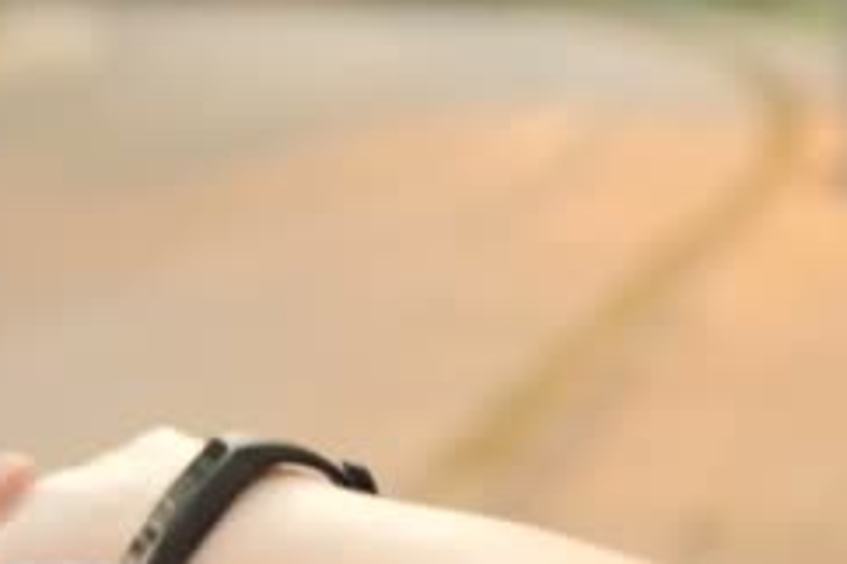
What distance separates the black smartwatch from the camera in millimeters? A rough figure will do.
~1020 mm
